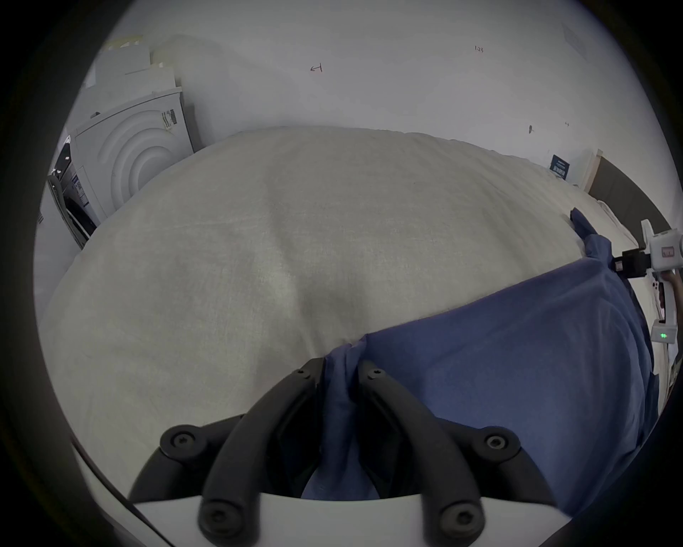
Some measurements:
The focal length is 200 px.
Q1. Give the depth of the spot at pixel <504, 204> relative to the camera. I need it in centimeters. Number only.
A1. 21.9

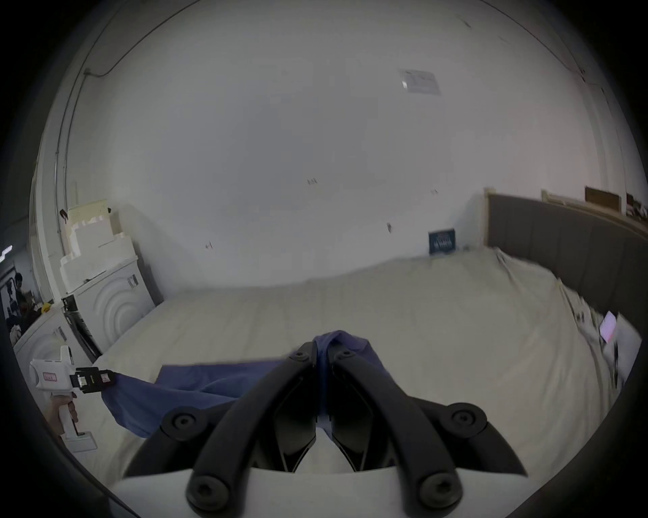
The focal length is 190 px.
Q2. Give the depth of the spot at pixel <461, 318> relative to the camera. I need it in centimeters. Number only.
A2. 43.2

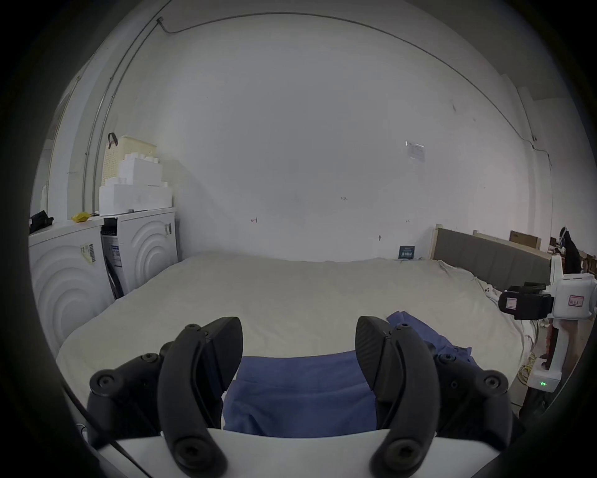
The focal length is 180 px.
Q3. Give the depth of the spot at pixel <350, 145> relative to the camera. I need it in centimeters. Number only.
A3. 117.2

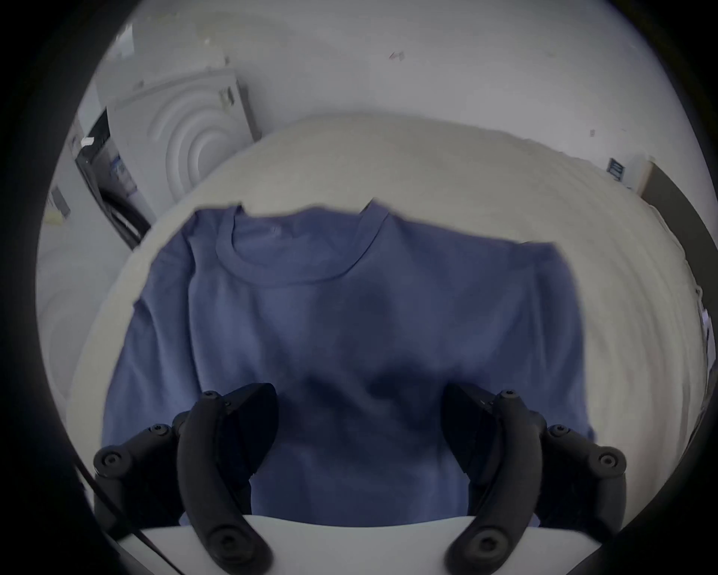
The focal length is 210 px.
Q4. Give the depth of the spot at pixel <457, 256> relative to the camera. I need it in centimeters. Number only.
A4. 17.6

